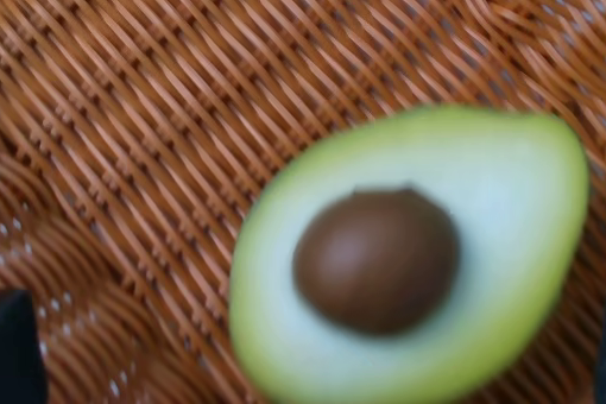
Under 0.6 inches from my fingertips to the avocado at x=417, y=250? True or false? false
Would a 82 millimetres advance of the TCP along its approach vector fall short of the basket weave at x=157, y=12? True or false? true
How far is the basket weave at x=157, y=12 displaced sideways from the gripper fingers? 0.046 metres left
